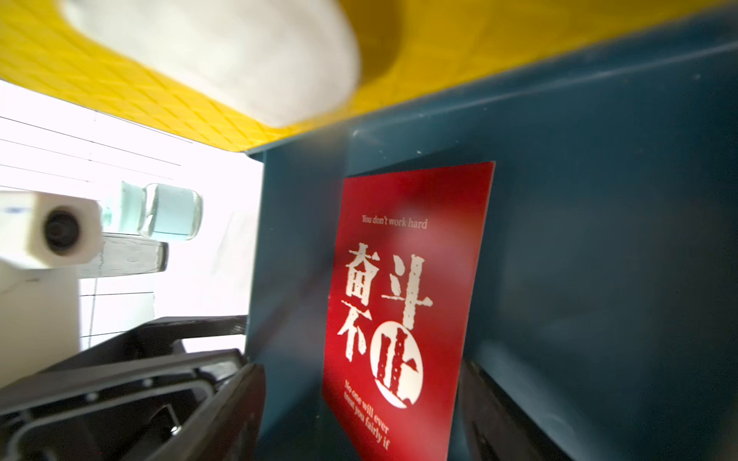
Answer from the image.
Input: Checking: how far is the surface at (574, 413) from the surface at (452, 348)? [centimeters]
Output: About 4.2 cm, straight-line.
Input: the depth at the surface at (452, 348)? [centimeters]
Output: Roughly 10.5 cm.
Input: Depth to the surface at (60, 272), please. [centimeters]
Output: I'd say 12.6 cm.
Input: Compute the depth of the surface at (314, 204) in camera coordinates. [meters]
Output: 0.149 m.
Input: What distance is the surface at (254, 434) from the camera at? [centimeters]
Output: The camera is 8.8 cm from the surface at (254, 434).
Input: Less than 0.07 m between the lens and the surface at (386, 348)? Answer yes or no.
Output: No
